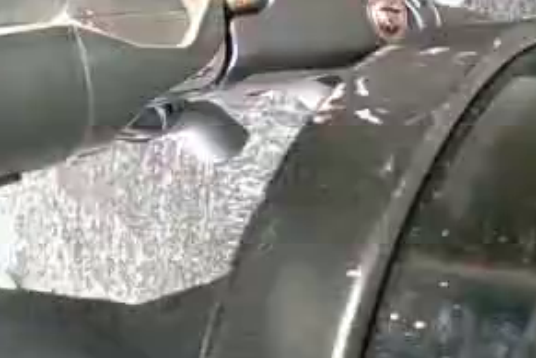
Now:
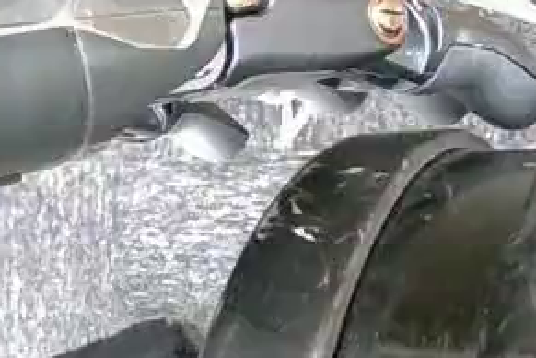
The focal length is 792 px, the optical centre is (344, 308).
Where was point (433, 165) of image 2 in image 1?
[528, 55]
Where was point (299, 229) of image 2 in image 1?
[363, 111]
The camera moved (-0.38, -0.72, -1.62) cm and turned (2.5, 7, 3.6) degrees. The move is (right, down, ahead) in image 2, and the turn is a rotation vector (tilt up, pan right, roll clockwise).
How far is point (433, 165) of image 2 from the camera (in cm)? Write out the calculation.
Same point in image 1: (528, 55)
Lens distortion: small
Corrected for the turn = (528, 55) rotated by (-2.5, -7, -3.6) degrees = (412, 89)
Shift in y = 89 - 165 = -76 px
Pixels from centre = 89 - 308 = -219 px
Depth = (focal length · move down - pixels from centre · move ahead) / shift = (792 · (-0.72) - (-219) · (-1.62)) / (-76) = (-570.24 - 354.78) / (-76) = -925.02 / (-76) = 12.2 cm
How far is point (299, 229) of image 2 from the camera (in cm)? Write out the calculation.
Same point in image 1: (363, 111)
Lens distortion: small
Corrected for the turn = (363, 111) rotated by (-2.5, -7, -3.6) degrees = (255, 149)
Shift in y = 149 - 229 = -80 px
Pixels from centre = 149 - 308 = -159 px
Depth = (focal length · move down - pixels from centre · move ahead) / shift = (792 · (-0.72) - (-159) · (-1.62)) / (-80) = (-570.24 - 257.58) / (-80) = -827.82 / (-80) = 10.3 cm
